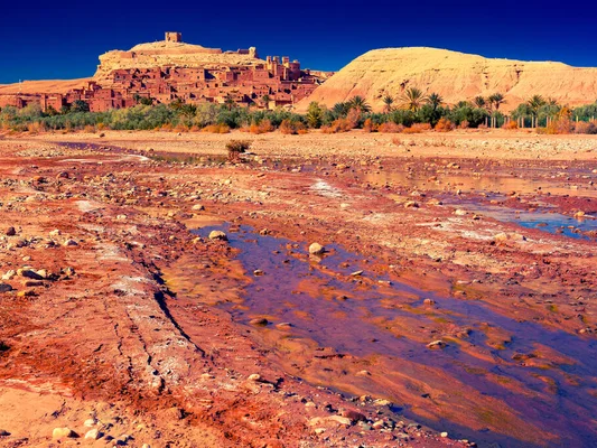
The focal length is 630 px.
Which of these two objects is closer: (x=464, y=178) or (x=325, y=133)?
(x=464, y=178)

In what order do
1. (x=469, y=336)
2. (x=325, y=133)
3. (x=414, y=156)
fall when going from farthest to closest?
(x=325, y=133)
(x=414, y=156)
(x=469, y=336)

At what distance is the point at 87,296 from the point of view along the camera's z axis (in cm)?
619

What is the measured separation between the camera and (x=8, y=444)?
344 centimetres

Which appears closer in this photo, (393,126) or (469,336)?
(469,336)

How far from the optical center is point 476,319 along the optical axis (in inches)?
238

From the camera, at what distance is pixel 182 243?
922 cm

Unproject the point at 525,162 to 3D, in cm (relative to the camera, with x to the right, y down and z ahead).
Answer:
(781, -210, 2158)

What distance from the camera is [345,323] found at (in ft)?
19.7

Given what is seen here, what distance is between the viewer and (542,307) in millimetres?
6382

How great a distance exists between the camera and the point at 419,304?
652 centimetres

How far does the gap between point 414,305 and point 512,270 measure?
5.96 ft

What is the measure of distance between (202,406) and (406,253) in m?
5.09

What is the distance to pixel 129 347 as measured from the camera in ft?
15.8

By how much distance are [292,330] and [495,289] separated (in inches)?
101

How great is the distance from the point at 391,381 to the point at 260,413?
47.8 inches

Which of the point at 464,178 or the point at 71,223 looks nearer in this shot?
the point at 71,223

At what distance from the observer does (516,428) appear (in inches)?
157

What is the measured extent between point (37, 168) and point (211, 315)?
16.7m

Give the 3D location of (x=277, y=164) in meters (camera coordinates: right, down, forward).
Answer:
(-0.74, -2.07, 21.82)

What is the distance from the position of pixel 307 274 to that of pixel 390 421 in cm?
396

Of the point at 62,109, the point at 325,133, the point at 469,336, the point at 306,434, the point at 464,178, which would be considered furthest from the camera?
the point at 62,109

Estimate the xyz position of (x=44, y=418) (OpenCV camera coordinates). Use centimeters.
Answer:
(-150, 115, 374)
